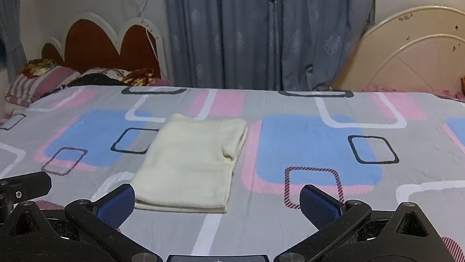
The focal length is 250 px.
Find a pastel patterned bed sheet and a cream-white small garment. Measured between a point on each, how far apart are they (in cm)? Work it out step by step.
Pastel patterned bed sheet: at (383, 149), depth ≈ 46.6 cm
Cream-white small garment: at (185, 173), depth ≈ 43.8 cm
Difference in the image plane ≈ 42.2 cm
Depth difference = 46.6 − 43.8 = 2.8 cm
Total distance = √(difference in the image plane² + depth difference²) = √(42.2² + 2.8²) = 42.3 cm
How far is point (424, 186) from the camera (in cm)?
35.0
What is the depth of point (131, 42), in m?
1.664
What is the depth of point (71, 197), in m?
0.420
